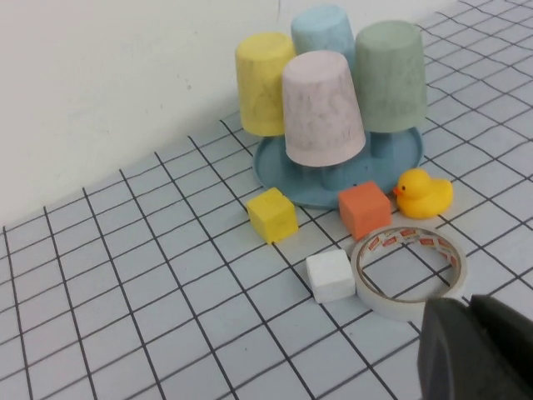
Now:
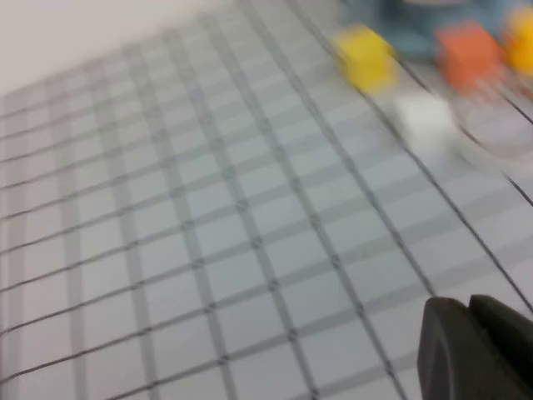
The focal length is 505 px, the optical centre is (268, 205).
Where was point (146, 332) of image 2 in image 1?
out of view
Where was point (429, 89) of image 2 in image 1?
[334, 244]
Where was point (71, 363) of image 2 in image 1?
out of view
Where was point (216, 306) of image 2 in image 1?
out of view
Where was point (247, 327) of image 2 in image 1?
out of view
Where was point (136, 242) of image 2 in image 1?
out of view
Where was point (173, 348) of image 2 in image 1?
out of view
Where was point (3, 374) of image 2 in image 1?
out of view
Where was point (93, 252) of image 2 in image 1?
out of view
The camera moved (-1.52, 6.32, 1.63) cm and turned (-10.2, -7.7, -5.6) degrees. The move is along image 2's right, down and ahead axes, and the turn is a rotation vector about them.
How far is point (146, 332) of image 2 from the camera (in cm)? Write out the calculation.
In image 1: out of view, so can't triangulate
Estimated depth: about 36.8 cm
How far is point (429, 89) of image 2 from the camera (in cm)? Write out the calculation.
In image 1: (334, 244)
Lens distortion: small
With the camera's turn undone = (334, 244) rotated by (10.2, 7.7, 5.6) degrees = (405, 164)
Shift in y = 164 - 89 = 75 px
Pixels from centre = 164 - 205 = -41 px
Depth = (focal length * move down - pixels from centre * move ahead) / shift = (505 * 6.32 - (-41) * 1.63) / 75 = (3191.6 - (-66.83)) / 75 = 3258.43 / 75 = 43.4 cm
